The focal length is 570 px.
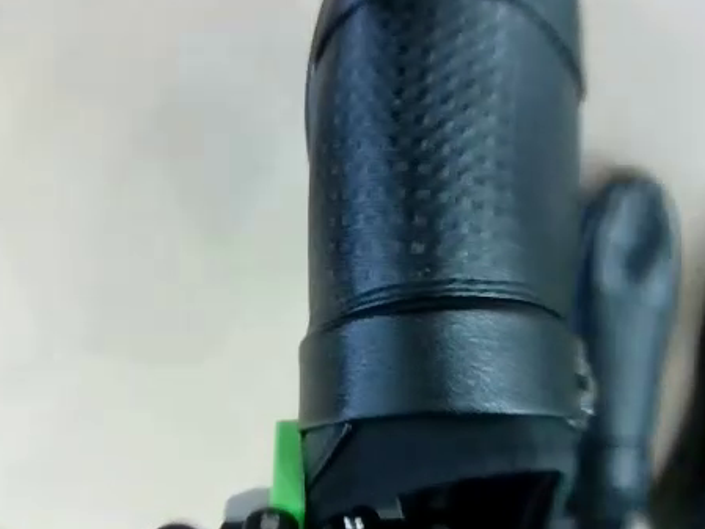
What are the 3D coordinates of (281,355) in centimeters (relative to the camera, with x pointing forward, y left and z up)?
(33.5, 4.2, -5.4)

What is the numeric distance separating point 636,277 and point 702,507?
0.548 feet

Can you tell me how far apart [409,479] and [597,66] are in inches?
9.58

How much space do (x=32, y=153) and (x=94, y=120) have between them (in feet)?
0.15

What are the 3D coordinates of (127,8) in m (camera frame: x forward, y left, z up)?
(0.257, 0.112, 0.133)

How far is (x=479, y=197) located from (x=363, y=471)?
57 mm

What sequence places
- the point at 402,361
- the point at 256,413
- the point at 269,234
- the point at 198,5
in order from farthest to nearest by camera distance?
the point at 256,413 → the point at 269,234 → the point at 198,5 → the point at 402,361

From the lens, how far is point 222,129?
283 millimetres

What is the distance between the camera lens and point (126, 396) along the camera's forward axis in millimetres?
354

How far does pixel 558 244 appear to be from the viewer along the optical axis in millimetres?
119

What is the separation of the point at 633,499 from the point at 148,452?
316mm

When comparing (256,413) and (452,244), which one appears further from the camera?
(256,413)

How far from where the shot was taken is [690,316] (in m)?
0.32

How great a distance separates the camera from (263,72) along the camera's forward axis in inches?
10.66

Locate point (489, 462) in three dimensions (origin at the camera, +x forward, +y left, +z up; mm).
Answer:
(97, -25, -35)

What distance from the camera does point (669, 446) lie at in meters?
0.35

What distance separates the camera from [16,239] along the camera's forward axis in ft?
1.02

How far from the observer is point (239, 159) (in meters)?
0.29

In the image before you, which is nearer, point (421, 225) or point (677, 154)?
point (421, 225)

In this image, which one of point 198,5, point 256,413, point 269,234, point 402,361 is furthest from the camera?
point 256,413

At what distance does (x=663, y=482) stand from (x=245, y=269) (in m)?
0.33

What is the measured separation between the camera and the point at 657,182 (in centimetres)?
25.8

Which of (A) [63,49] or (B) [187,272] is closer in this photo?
(A) [63,49]
